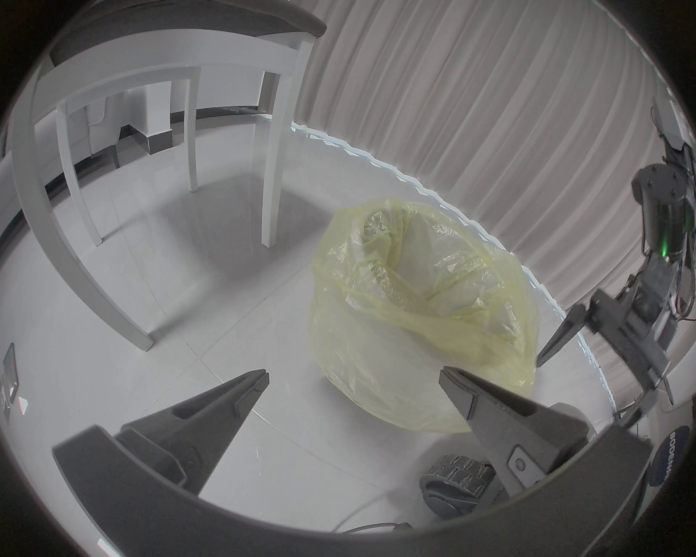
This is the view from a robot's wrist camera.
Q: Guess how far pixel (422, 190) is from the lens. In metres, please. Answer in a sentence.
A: Looking through the camera, pixel (422, 190) is about 1.214 metres away.
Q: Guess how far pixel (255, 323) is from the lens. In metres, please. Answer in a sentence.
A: Looking through the camera, pixel (255, 323) is about 0.312 metres away.
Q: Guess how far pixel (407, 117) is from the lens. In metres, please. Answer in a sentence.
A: Looking through the camera, pixel (407, 117) is about 0.997 metres away.
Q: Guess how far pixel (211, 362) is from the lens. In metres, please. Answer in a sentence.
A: Looking through the camera, pixel (211, 362) is about 0.244 metres away.
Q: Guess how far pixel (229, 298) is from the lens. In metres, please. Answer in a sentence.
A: Looking through the camera, pixel (229, 298) is about 0.320 metres away.
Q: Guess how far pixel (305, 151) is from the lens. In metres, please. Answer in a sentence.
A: Looking through the camera, pixel (305, 151) is about 0.969 metres away.
